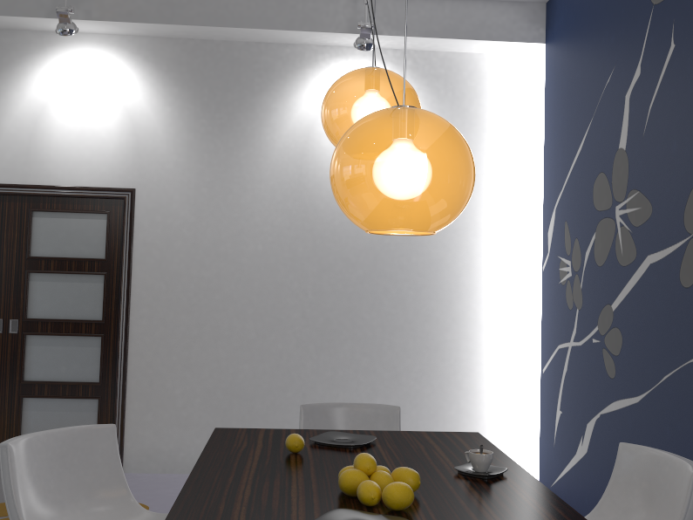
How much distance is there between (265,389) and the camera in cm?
570

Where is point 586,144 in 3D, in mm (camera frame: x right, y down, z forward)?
(1483, -715, 4767)

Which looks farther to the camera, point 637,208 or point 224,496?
point 637,208

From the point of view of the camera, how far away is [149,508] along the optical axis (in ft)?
15.7

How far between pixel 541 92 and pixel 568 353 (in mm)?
2107

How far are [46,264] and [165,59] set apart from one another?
5.71 feet

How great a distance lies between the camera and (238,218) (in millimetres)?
5721

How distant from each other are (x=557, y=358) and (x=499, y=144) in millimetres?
1699

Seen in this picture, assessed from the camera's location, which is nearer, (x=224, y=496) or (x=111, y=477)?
(x=224, y=496)

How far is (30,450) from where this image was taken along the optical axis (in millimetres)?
2879

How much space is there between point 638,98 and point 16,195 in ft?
14.0

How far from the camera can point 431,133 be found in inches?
69.2

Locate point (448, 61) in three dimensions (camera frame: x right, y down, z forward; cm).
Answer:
(78, -151, 586)

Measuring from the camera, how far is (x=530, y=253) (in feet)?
19.2

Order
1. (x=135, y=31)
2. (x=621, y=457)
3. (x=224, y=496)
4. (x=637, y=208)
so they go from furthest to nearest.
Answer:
(x=135, y=31)
(x=637, y=208)
(x=621, y=457)
(x=224, y=496)

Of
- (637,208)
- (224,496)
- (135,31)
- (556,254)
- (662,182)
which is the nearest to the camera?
(224,496)

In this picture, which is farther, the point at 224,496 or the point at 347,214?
the point at 224,496

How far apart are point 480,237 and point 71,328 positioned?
3.09 m

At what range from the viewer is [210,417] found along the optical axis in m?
5.66

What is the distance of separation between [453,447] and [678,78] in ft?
6.71

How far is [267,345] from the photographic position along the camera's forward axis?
5706 millimetres

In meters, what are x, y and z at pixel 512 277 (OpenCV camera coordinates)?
(1.25, 0.13, 5.85)

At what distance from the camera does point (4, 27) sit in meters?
5.60
